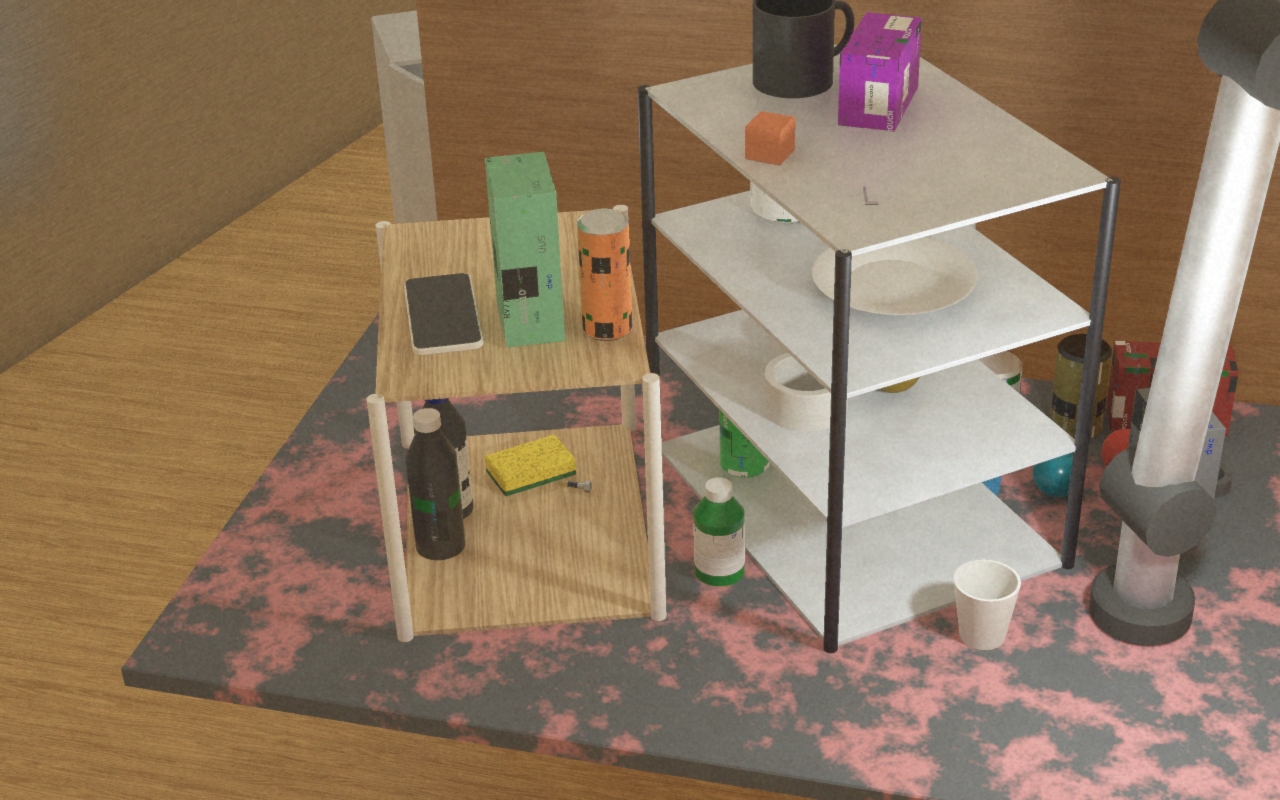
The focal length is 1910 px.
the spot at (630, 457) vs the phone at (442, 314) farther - the spot at (630, 457)
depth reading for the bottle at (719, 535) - 2.13 m
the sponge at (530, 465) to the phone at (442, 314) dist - 0.33 m
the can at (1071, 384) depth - 2.34 m
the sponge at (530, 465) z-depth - 2.32 m
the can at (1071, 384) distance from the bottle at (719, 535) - 0.52 m
